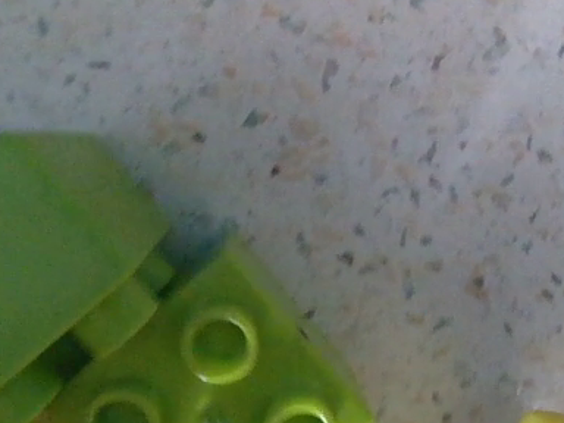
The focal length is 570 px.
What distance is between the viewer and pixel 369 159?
91mm

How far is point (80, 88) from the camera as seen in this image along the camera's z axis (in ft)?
0.29

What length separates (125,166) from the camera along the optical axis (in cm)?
8.9

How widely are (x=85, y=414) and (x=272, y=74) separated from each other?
0.06 meters

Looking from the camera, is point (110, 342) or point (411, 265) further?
point (411, 265)

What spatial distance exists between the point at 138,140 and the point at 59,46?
0.02 meters

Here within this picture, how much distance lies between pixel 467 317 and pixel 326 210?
31mm

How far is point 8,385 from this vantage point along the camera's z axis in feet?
0.21

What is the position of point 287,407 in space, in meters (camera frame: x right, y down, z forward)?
(0.001, 0.025, 0.072)

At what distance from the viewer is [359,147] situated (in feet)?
0.30

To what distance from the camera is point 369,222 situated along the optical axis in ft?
0.30

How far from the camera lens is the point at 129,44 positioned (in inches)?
3.43

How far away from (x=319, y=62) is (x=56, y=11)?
0.04 meters

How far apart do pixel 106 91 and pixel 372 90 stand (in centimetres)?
4.1

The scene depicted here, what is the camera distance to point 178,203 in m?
0.09

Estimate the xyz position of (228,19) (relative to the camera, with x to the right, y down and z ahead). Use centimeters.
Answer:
(-0.8, -2.9, 8.7)

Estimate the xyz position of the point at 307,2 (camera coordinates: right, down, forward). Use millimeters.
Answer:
(4, -32, 88)

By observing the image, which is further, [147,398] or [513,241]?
[513,241]

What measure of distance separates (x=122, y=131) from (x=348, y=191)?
36mm

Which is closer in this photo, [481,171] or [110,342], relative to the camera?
[110,342]

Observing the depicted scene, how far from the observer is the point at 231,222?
0.299 ft
